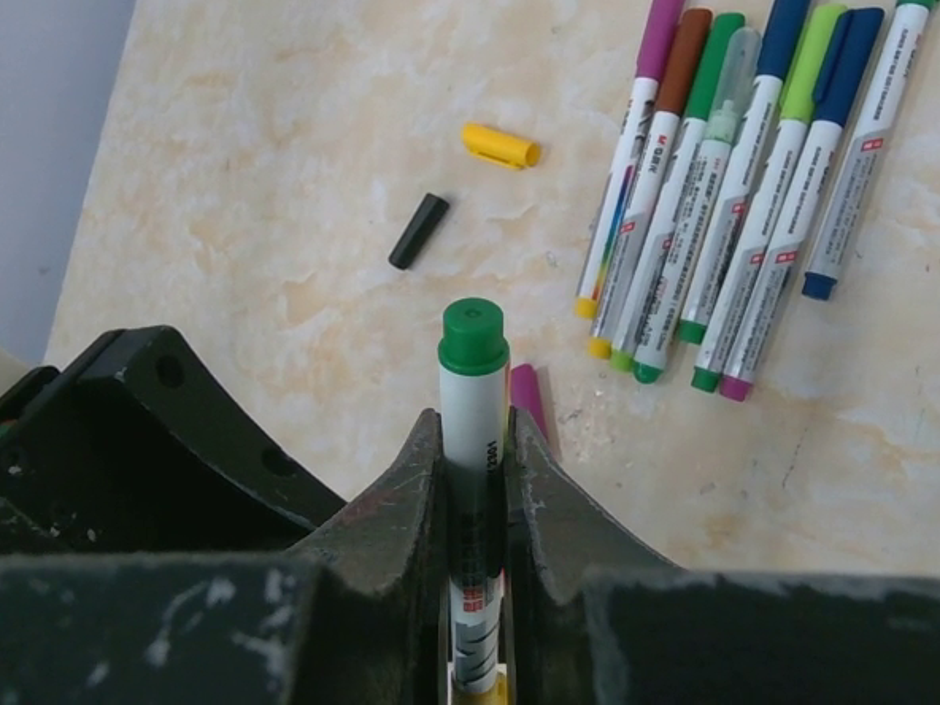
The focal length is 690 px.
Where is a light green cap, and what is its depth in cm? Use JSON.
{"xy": [797, 92], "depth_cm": 23.8}
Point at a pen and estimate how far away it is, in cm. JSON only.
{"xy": [859, 23], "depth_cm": 22.9}
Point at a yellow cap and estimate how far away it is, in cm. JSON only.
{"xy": [499, 148], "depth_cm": 31.4}
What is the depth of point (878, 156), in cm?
23.0
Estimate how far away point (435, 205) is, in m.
0.331
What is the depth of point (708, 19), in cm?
26.5
